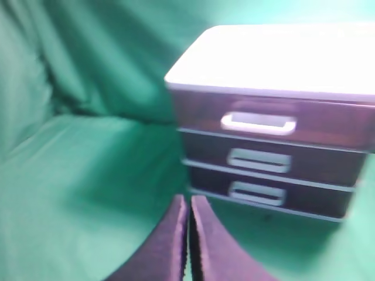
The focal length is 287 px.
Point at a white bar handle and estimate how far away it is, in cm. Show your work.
Position in the image: (258, 122)
Edges: (221, 120), (296, 126)
Span in pixels = sqrt((296 - 221)^2 + (126 - 120)^2) = 75 px
Actual span: about 11.4 cm
Distance from the camera = focal length * actual span / span in pixels = 287 * 11.4 / 75 = 43.6 cm
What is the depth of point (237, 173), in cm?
55.7
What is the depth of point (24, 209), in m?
0.732
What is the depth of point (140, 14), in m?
0.674
